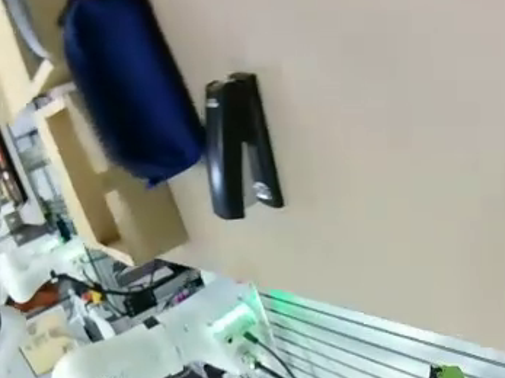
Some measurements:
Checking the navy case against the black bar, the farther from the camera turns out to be the navy case.
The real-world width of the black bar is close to 5.4 cm.
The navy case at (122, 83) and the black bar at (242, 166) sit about 17.3 cm from each other.
